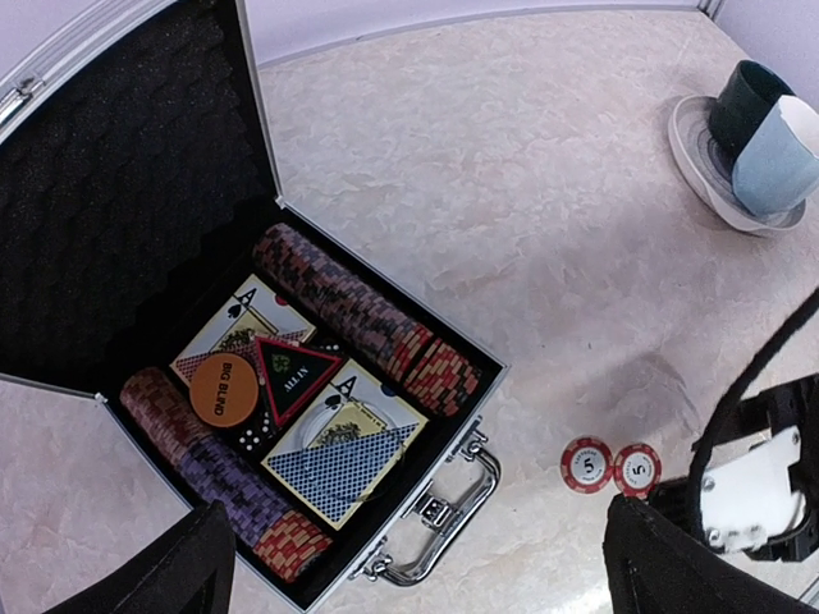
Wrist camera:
gripper line to the case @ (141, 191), vertical (wrist cam) (cm; count down as positive)	-5.3
delta to the cup @ (777, 165) (gripper frame) (cm; count right and down and forward as positive)	[32.4, -7.1, 25.5]
L/R of the case w.r.t. gripper	left
jaw tips to the case forward along the gripper's pointing direction (cm)	14.7
